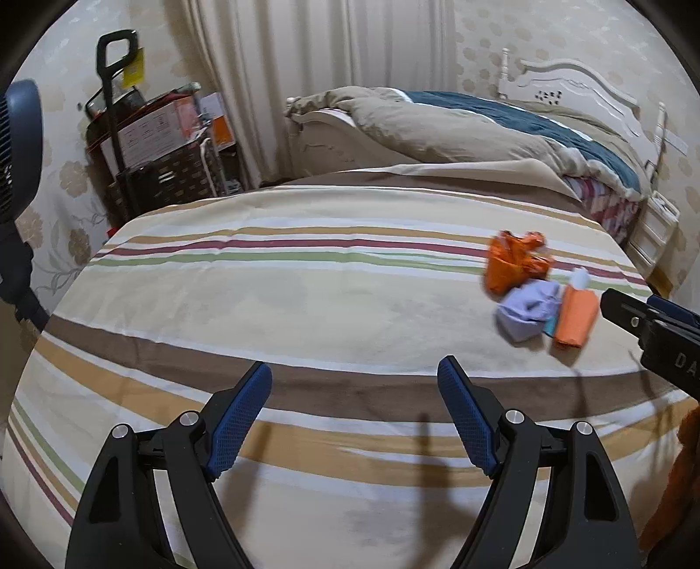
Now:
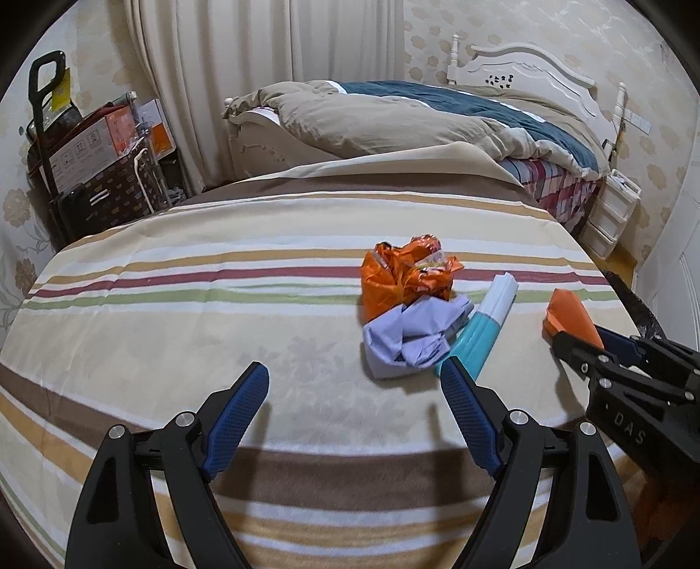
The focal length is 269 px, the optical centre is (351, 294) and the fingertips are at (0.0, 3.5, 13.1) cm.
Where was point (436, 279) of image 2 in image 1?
[543, 266]
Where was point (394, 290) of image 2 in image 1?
[515, 267]
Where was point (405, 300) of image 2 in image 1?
[520, 277]
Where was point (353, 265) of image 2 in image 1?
[469, 246]
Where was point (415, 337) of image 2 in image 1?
[533, 302]
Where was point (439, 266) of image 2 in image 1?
[544, 257]
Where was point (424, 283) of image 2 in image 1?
[535, 267]
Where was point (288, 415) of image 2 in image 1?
[441, 347]
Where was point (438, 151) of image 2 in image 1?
[516, 165]
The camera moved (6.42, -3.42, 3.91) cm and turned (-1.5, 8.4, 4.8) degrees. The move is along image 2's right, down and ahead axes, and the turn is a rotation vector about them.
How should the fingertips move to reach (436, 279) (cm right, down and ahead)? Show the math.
In image 1: (543, 266)
Lens distortion: too large to triangulate
Estimated depth ≈ 13.9 cm
Right of the camera ≈ 4.6 cm
Down from the camera ≈ -0.8 cm
From the fingertips = (right, down, depth) - fingertips = (4.6, -0.8, 13.9) - (0.0, 3.5, 13.1) = (4.6, -4.3, 0.8) cm
Between the fingers? no
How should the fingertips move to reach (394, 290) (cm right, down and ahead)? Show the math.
In image 1: (515, 267)
Lens distortion: too large to triangulate
Estimated depth ≈ 14.2 cm
Right of the camera = (x - centre x) · depth / focal length = (394 - 351) · 14.2 / 269 = 2.3 cm
Down from the camera = (y - centre y) · depth / focal length = (290 - 294) · 14.2 / 269 = -0.2 cm
From the fingertips = (right, down, depth) - fingertips = (2.3, -0.2, 14.2) - (0.0, 3.5, 13.1) = (2.3, -3.7, 1.1) cm
Between the fingers? no
